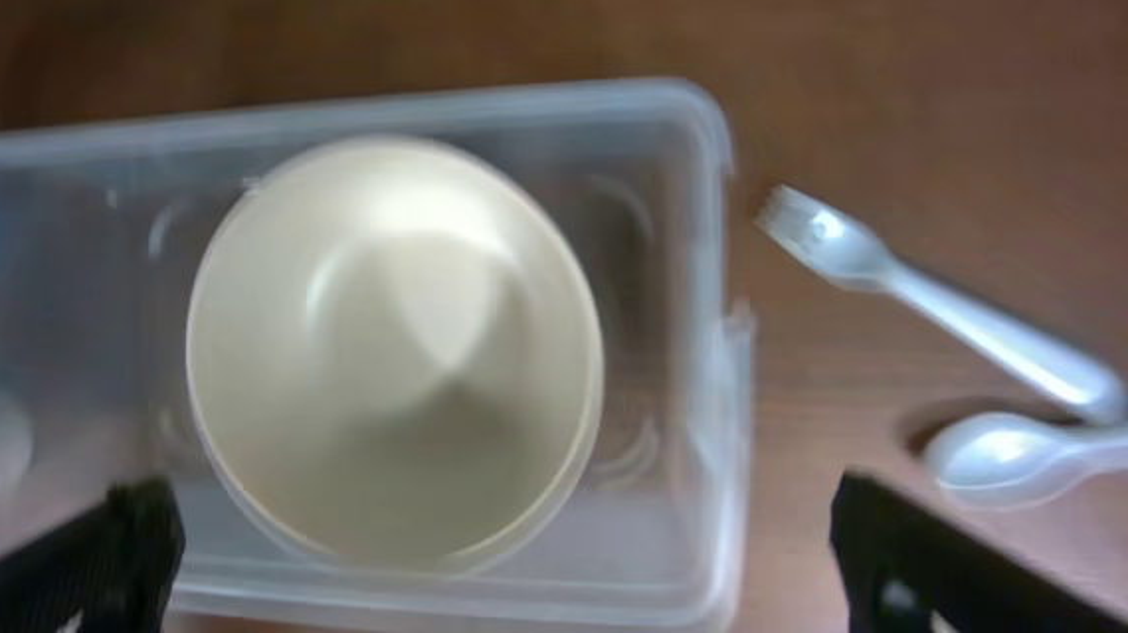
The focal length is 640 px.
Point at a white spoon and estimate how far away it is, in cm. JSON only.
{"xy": [1004, 461], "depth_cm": 27.5}
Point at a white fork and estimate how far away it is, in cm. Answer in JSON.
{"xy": [834, 244], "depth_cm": 28.4}
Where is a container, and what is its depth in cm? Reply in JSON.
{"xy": [82, 208], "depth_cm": 33.4}
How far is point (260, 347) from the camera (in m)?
0.30
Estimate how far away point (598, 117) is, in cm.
22.8
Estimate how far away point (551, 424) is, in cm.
26.5
